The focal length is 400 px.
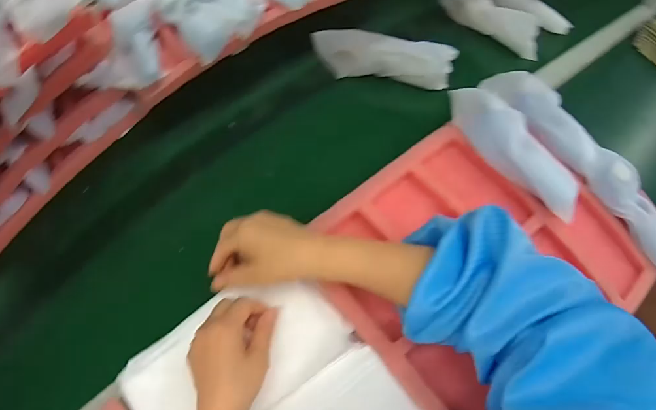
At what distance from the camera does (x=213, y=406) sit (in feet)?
1.013

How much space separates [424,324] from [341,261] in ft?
0.314

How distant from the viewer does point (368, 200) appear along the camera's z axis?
46.8 cm

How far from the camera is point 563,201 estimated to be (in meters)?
0.412

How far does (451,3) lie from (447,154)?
14.21 inches

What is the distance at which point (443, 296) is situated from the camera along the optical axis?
32.6 cm

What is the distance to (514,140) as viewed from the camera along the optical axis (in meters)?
0.442

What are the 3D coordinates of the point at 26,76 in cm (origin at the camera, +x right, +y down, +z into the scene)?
(-38.4, -19.7, 40.3)

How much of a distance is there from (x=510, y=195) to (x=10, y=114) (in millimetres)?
659

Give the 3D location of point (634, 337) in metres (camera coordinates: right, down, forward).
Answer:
(0.218, 0.076, 0.210)

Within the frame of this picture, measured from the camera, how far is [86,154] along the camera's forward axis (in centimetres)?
56.4

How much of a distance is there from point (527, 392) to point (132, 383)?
0.381m

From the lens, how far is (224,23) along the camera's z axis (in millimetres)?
553

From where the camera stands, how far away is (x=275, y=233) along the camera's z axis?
385mm

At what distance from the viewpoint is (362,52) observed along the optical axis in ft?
1.815

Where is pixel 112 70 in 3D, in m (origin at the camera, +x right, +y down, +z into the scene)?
(-0.315, -0.221, 0.526)

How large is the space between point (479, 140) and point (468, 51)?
0.877ft
